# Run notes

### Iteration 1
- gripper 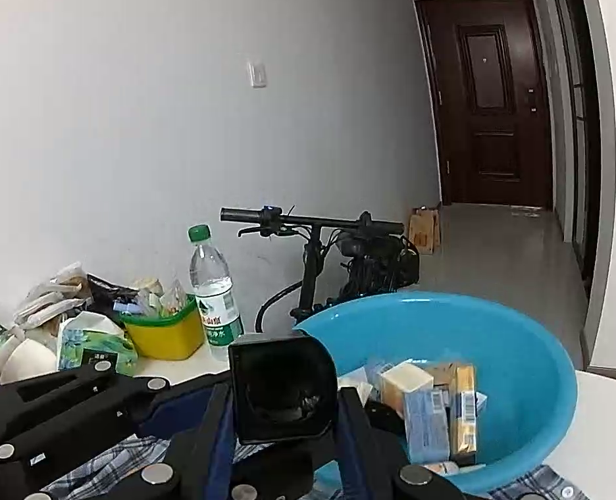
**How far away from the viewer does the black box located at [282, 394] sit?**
0.11 meters

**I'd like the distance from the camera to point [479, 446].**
0.38 meters

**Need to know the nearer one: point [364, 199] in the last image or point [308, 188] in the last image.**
Point [308, 188] in the last image


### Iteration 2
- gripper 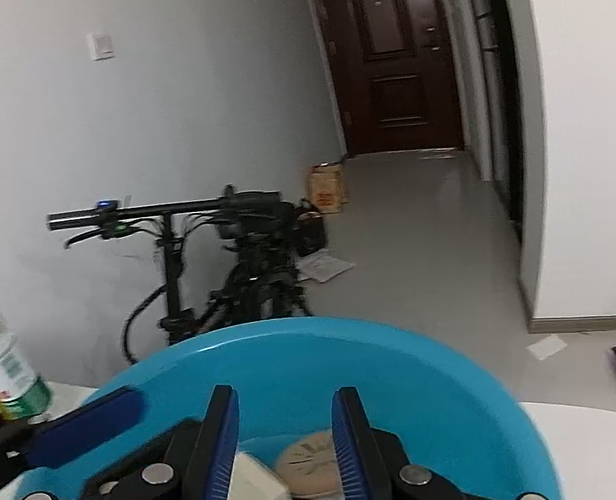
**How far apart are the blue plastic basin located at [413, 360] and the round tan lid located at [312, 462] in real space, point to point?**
0.11 meters

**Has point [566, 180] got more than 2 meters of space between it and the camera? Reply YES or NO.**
NO

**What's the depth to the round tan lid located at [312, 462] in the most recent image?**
0.28 meters

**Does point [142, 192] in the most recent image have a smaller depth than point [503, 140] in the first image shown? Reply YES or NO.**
YES

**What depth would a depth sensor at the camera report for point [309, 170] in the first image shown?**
1.79 meters

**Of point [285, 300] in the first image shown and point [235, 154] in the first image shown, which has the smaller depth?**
Point [235, 154] in the first image shown

